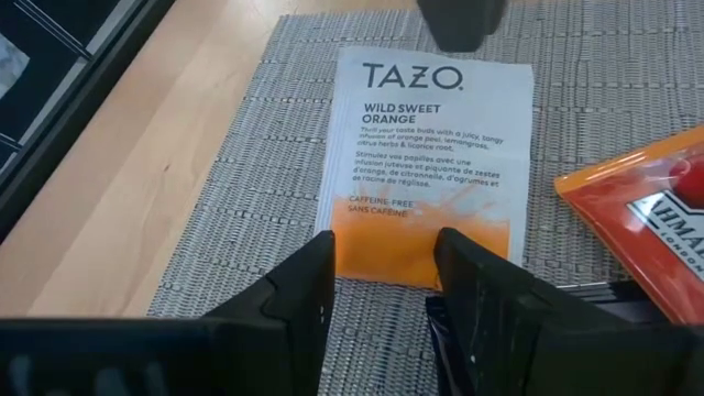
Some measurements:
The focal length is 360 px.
Q1. Quick one: depth of the spot at pixel (462, 310)?
A1. About 9.0 cm

Q2. Would you say the spot at pixel (316, 248) sits under 4 cm away from the camera?
A2. No

Q3. Would you say the white-and-orange tea sachet seen at (428, 143) sits under 20 cm away from the camera?
A3. Yes

Q4. Camera distance of the spot at pixel (459, 328)?
A4. About 9.3 cm

Q5. Please tell me the depth of the spot at pixel (395, 107) as seen from the camera.
A5. About 11.3 cm

